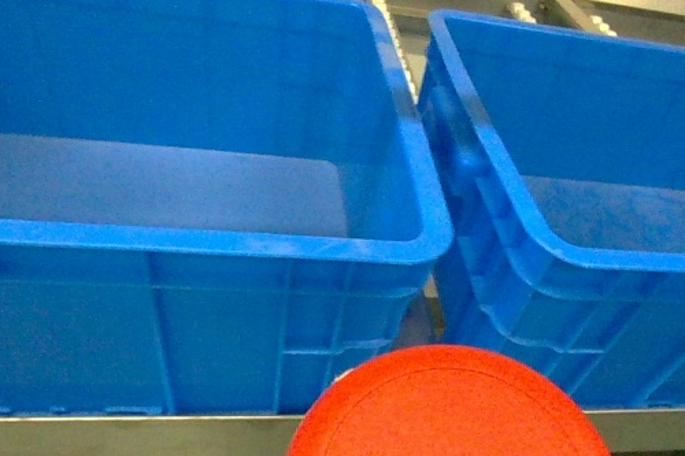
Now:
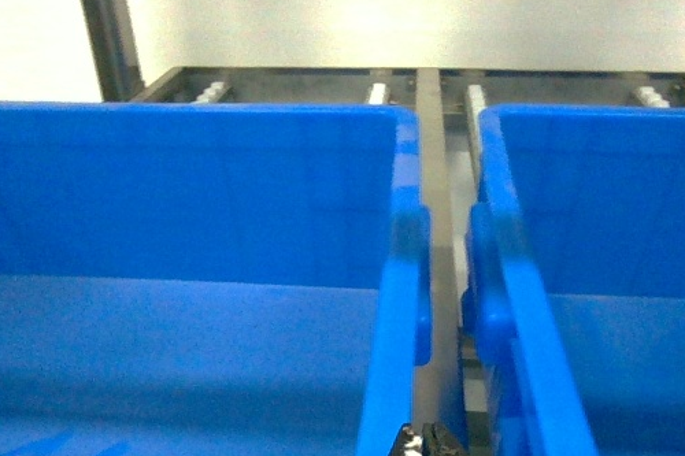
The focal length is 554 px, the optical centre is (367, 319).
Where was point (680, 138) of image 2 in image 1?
[564, 52]
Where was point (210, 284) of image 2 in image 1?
[175, 149]
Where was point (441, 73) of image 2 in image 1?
out of view
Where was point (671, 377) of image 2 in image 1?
hidden
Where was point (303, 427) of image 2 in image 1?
hidden
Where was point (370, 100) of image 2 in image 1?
out of view
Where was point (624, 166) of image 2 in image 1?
[524, 69]
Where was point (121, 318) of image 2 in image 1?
[97, 176]
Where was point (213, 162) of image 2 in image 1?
[196, 32]
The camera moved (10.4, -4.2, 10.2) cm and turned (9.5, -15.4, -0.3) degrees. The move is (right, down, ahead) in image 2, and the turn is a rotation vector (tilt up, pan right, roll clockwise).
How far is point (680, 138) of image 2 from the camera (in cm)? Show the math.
Same point in image 1: (564, 52)
Lens distortion: small
Corrected for the turn = (564, 52) rotated by (-9.5, 15.4, 0.3) degrees = (734, 131)
Parallax in x = 734 - 680 = 54 px
Pixels from centre = 734 - 367 = 367 px
Depth = (focal length * move right - pixels from centre * move ahead) / parallax = (554 * 10.4 - 367 * 10.2) / 54 = (5761.6 - 3743.4) / 54 = 2018.2 / 54 = 37.4 cm
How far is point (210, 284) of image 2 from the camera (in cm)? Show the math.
Same point in image 1: (175, 149)
Lens distortion: small
Corrected for the turn = (175, 149) rotated by (-9.5, 15.4, 0.3) degrees = (336, 252)
Parallax in x = 336 - 210 = 126 px
Pixels from centre = 336 - 367 = -31 px
Depth = (focal length * move right - pixels from centre * move ahead) / parallax = (554 * 10.4 - (-31) * 10.2) / 126 = (5761.6 - (-316.2)) / 126 = 6077.8 / 126 = 48.2 cm
